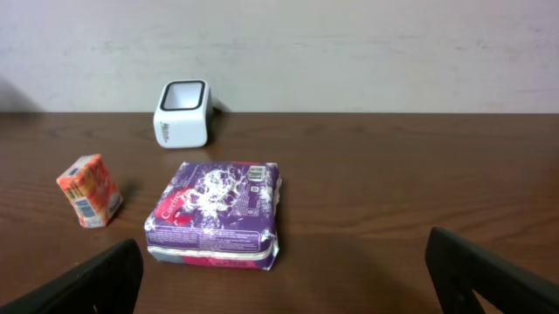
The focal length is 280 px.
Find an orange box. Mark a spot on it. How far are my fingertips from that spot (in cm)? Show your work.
Where the fingertips would meet: pixel (276, 259), depth ≈ 9.5 cm
Orange box: pixel (86, 183), depth ≈ 30.6 cm
Ahead = object depth - fingertip depth = 30.6 - 9.5 = 21.1 cm
Right of the fingertips ≈ -20.7 cm
Down from the fingertips ≈ -0.5 cm
Straight-line distance = √(ahead² + right² + down²) = √(21.1² + (-20.7)² + (-0.5)²) = 29.6 cm
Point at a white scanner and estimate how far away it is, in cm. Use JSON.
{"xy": [183, 110], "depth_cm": 46.5}
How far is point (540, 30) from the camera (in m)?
0.486
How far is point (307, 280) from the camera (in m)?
0.268
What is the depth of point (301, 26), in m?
0.512
